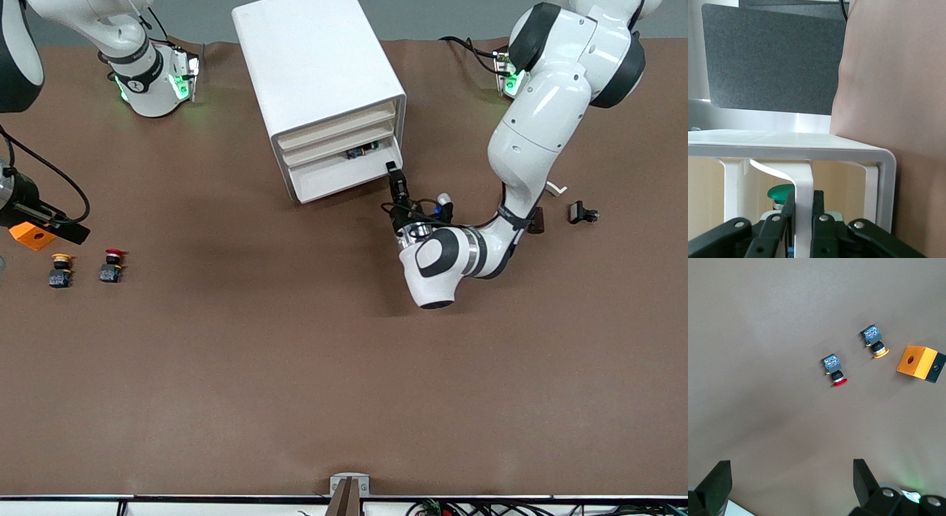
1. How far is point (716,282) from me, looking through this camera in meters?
Maybe 0.439 m.
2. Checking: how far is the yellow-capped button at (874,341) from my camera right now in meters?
Roughly 0.513 m.
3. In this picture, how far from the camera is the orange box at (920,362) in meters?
Estimated at 0.498 m.
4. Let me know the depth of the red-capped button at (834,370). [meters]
It's about 0.510 m away.
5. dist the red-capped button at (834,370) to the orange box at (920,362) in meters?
I get 0.201 m.
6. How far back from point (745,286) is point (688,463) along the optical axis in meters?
Something like 0.074 m.
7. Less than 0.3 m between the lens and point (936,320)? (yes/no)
No
